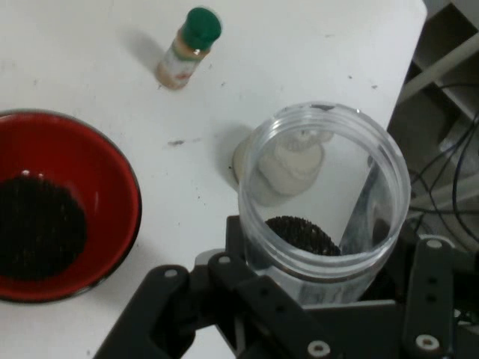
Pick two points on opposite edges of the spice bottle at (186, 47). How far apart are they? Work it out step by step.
Actual size ≈ 3.4 cm
Endpoints: (174, 40), (204, 58)
Size in the image = √((204 - 174)² + (58 - 40)²) = 35 px
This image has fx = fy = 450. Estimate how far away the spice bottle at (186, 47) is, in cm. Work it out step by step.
Distance = focal length × actual size / size in the image = 450 × 3.4 / 35 = 43.7 cm
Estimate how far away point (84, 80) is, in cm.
46.7
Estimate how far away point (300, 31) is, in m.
0.655
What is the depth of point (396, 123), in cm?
154.7
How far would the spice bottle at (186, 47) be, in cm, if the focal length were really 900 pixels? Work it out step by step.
Distance = focal length × actual size / size in the image = 900 × 3.4 / 35 = 87.4 cm
